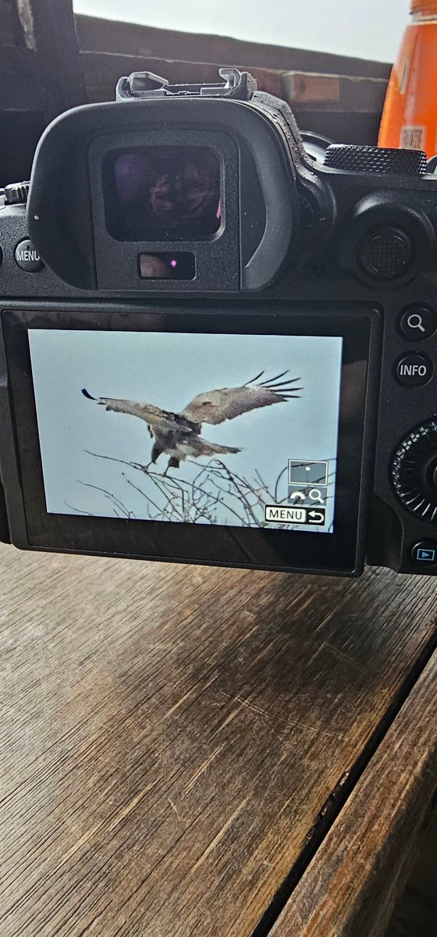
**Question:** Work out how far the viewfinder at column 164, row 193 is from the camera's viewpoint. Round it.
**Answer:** The camera is 22 centimeters from the viewfinder at column 164, row 193.

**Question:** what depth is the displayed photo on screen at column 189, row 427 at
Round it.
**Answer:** It's roughly 23 centimeters from the lens.

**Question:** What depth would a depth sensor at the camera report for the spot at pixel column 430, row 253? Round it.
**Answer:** Close to 21 centimeters.

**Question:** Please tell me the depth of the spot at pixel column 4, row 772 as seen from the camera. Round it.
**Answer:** Estimated at 20 centimeters.

